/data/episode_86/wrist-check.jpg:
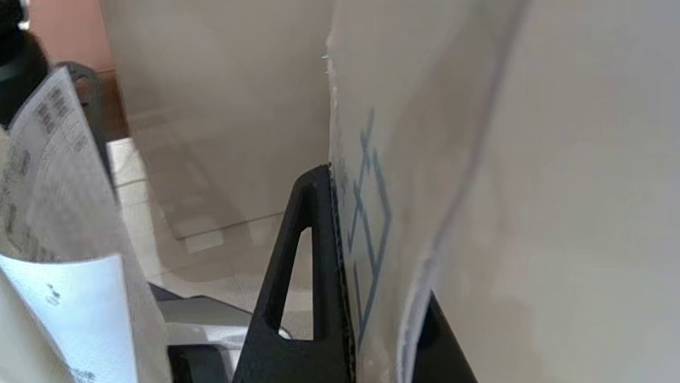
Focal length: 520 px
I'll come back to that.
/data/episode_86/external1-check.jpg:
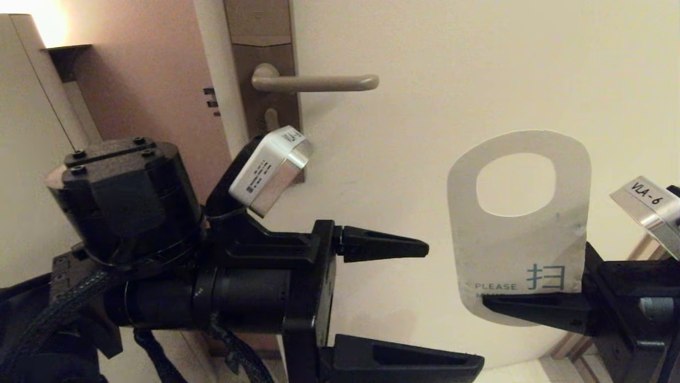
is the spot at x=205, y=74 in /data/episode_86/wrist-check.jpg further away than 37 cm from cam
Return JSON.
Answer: {"answer": true}
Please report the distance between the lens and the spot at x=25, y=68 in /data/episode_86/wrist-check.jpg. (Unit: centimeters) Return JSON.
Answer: {"answer_cm": 44.8}
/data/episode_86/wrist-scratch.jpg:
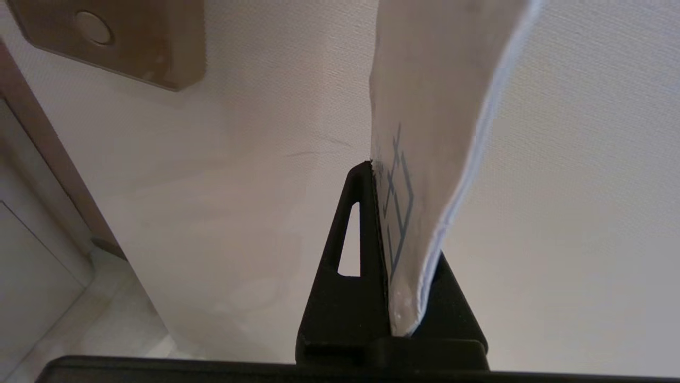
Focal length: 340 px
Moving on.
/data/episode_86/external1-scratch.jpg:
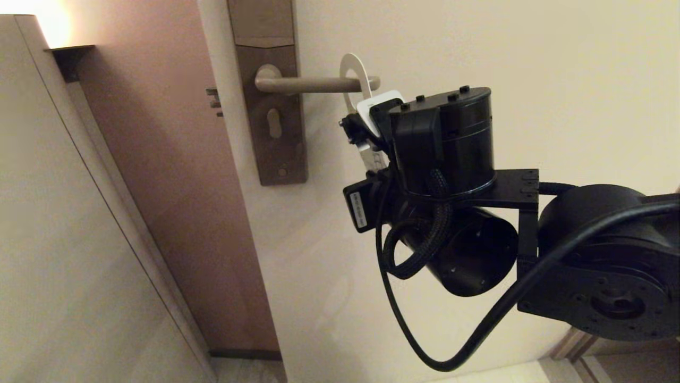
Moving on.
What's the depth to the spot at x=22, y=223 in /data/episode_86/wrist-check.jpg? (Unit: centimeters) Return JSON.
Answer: {"answer_cm": 23.6}
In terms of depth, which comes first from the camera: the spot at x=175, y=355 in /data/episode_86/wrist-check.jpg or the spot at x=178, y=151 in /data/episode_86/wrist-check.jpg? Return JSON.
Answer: {"answer": "spot at x=175, y=355 in /data/episode_86/wrist-check.jpg"}
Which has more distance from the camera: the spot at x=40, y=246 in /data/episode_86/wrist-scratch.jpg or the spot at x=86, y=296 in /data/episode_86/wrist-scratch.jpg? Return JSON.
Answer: {"answer": "spot at x=86, y=296 in /data/episode_86/wrist-scratch.jpg"}
